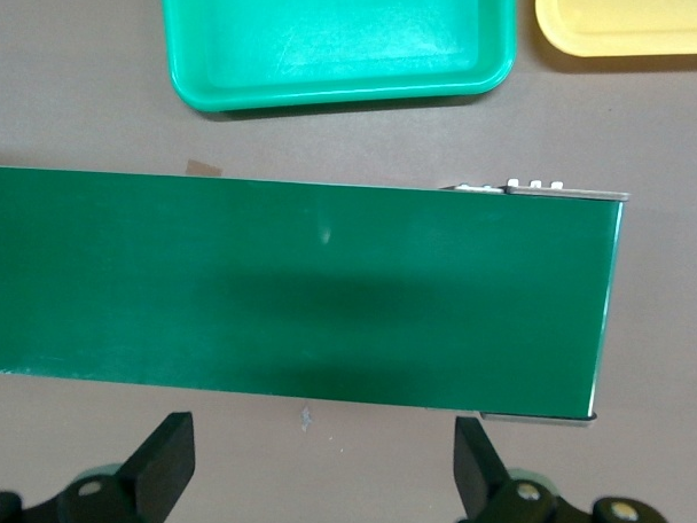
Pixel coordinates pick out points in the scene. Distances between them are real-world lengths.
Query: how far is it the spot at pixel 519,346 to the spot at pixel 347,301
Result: 12.0 cm
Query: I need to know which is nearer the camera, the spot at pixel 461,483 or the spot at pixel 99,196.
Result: the spot at pixel 461,483
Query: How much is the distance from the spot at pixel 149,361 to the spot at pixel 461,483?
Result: 24.8 cm
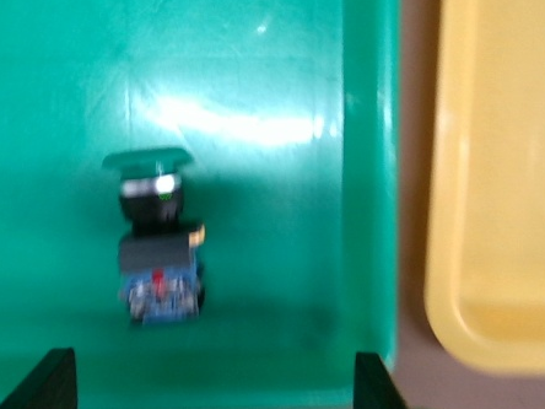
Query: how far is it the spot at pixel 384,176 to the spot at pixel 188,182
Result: 9.4 cm
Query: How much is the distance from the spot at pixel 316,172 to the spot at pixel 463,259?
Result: 8.9 cm
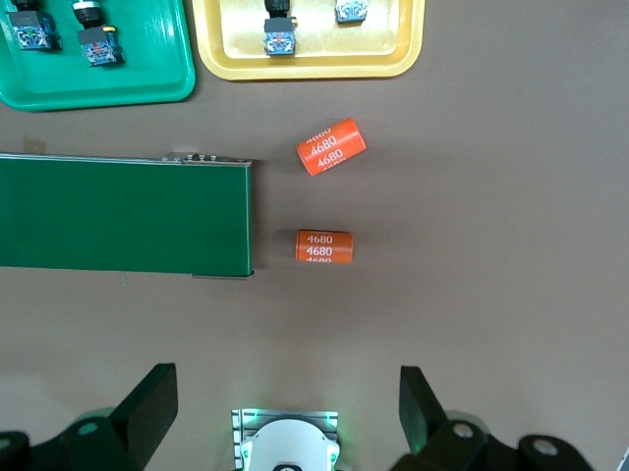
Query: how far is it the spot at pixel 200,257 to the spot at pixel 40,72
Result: 31.3 cm
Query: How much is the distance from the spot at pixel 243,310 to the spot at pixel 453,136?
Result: 41.2 cm
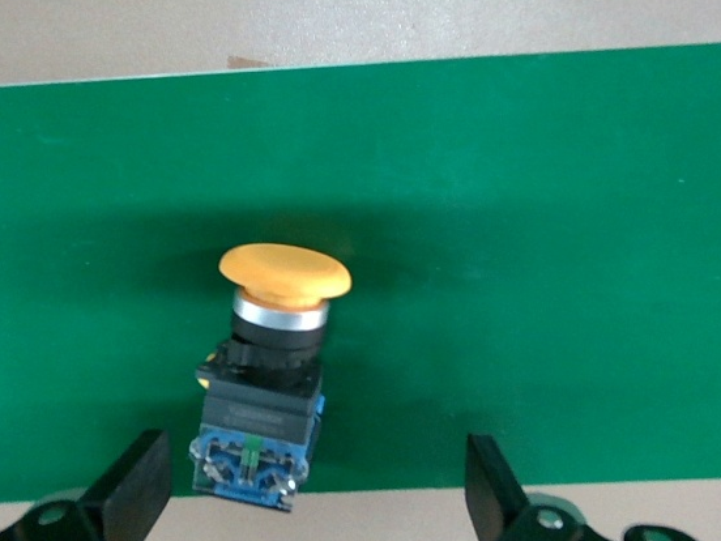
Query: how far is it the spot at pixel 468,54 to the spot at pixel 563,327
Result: 12.3 cm
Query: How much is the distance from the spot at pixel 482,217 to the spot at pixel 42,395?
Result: 16.3 cm
